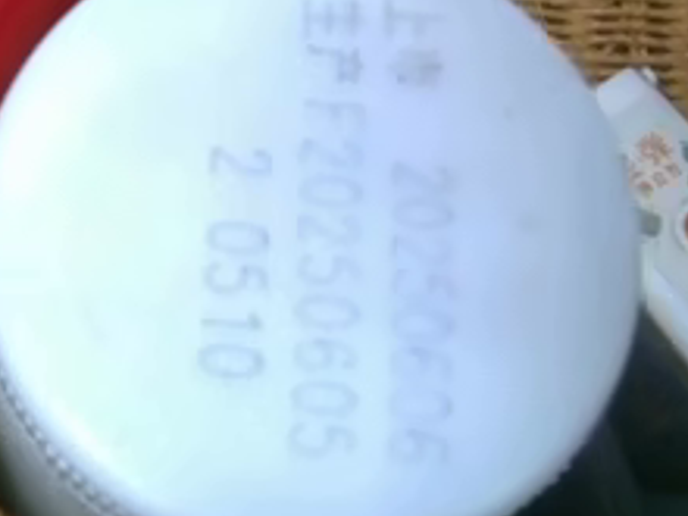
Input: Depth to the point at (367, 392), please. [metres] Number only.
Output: 0.078
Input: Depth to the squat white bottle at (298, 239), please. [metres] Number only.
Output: 0.081
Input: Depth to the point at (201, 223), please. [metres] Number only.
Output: 0.080
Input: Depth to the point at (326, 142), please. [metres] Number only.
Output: 0.085
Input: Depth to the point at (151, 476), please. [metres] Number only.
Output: 0.072
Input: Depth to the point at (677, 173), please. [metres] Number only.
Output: 0.266
